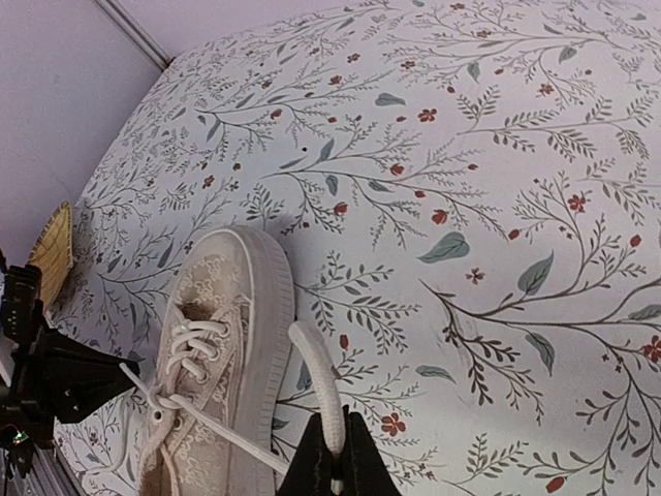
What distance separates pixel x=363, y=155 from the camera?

Roughly 11.2 in.

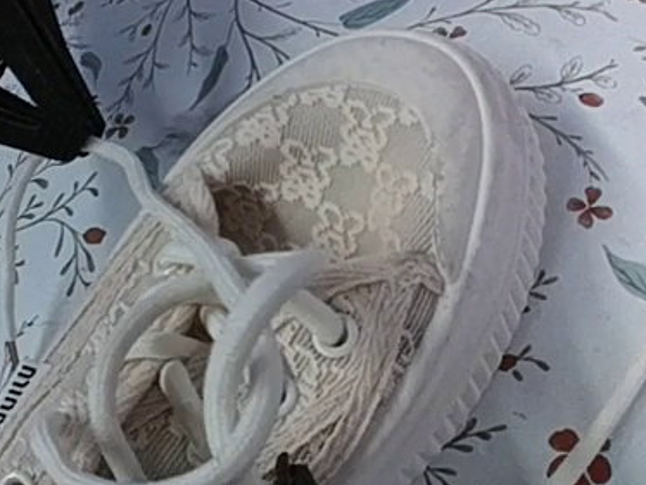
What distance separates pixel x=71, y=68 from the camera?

Roughly 6.6 in.

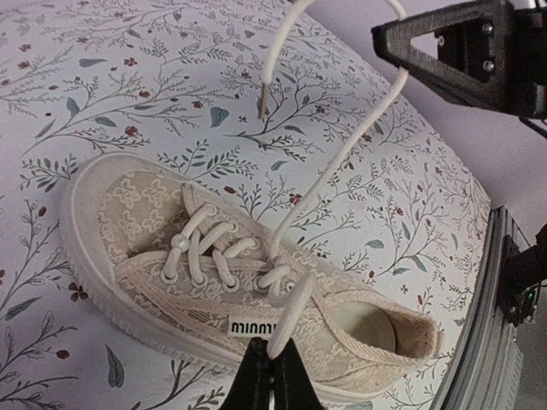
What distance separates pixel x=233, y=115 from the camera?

Roughly 11.5 in.

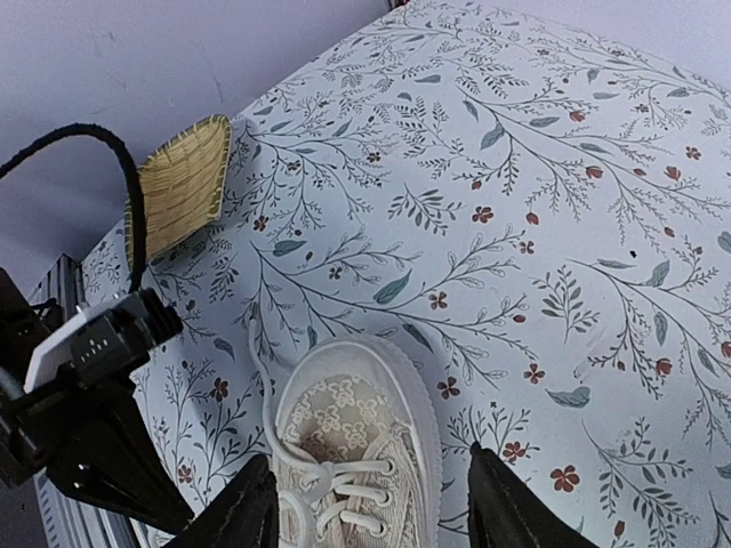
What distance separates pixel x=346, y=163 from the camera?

Roughly 14.6 in.

